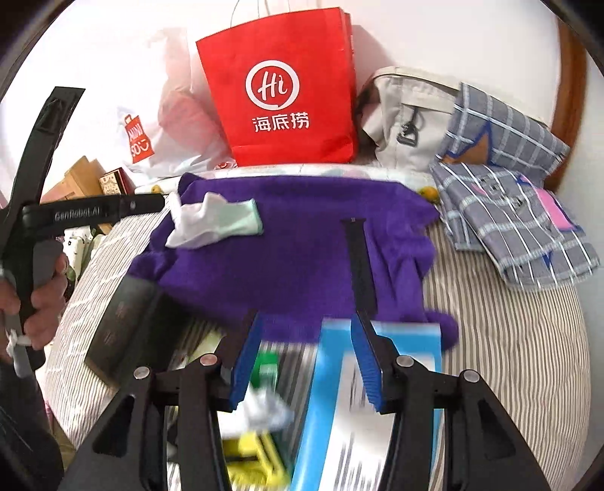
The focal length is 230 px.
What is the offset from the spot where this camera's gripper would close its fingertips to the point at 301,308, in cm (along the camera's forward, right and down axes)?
(9.4, -0.7, 1.4)

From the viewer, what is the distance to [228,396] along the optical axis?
6.2cm

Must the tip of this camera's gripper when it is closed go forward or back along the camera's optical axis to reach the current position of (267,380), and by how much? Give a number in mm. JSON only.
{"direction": "forward", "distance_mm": 38}

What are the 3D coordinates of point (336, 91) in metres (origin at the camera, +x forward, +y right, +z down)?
(0.270, 0.042, -0.236)

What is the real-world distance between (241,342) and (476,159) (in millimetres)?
363

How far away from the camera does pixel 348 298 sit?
0.224 metres

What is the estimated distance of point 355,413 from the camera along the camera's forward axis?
11.5 cm

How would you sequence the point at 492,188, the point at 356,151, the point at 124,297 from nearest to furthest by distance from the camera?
the point at 124,297 < the point at 492,188 < the point at 356,151

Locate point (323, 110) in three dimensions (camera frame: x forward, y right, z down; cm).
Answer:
(29.7, 2.5, -21.8)

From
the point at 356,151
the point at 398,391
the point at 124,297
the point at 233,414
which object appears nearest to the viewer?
the point at 398,391

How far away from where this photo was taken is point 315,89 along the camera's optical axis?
0.892ft

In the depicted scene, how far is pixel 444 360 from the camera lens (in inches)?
6.91

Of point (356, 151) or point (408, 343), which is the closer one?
point (408, 343)

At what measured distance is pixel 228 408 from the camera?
0.062 meters

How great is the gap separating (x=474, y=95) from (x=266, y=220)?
1.111ft

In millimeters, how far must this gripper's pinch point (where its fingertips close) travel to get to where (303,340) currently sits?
76

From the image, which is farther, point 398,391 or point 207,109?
point 207,109

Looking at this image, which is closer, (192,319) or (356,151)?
(192,319)

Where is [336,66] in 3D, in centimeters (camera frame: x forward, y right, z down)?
(23.8, 4.1, -26.2)

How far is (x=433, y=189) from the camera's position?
0.277 meters

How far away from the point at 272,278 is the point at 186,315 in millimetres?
106

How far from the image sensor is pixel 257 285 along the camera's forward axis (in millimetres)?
247

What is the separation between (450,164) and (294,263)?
0.827 feet

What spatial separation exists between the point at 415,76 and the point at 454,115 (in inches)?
3.07

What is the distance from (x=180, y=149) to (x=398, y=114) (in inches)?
14.89

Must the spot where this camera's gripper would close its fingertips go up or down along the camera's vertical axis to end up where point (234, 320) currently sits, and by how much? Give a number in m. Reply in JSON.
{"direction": "down", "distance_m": 0.021}

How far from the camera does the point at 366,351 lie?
0.088 m
